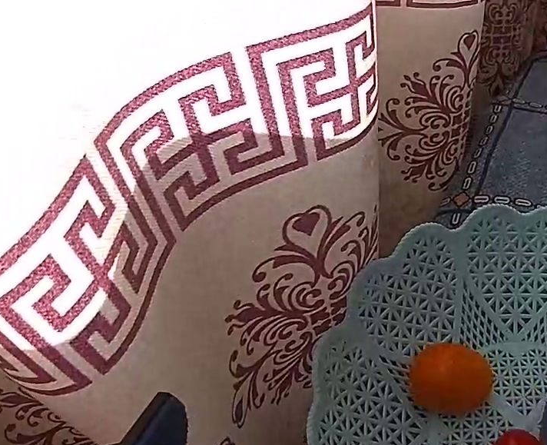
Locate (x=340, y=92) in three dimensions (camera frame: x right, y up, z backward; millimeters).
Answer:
(21, 42, -149)

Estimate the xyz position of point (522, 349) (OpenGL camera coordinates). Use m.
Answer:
(0.138, -0.070, -0.231)

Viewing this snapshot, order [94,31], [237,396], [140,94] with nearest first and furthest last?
1. [94,31]
2. [140,94]
3. [237,396]

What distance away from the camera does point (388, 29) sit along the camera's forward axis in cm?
26.8

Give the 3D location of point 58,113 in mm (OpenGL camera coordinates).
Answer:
(-47, 24, -94)

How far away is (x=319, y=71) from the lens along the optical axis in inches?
5.56

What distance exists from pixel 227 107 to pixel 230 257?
0.058 metres

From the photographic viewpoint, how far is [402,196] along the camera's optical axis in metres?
0.363

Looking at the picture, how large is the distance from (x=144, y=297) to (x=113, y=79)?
60 millimetres

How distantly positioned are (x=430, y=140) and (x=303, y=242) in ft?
0.604

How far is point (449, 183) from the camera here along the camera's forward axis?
1.150 ft

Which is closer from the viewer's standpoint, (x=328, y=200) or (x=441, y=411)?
(x=328, y=200)

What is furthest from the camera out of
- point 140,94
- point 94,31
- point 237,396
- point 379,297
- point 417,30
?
point 417,30

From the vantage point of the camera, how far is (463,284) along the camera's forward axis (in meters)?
0.243

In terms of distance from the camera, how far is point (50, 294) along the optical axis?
0.318ft

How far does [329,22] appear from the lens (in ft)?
0.438

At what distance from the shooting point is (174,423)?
0.101 metres

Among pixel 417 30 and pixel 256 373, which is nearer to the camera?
pixel 256 373

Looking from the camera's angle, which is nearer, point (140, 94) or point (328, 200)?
point (140, 94)

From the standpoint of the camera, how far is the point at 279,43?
0.131 metres

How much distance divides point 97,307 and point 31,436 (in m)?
0.149
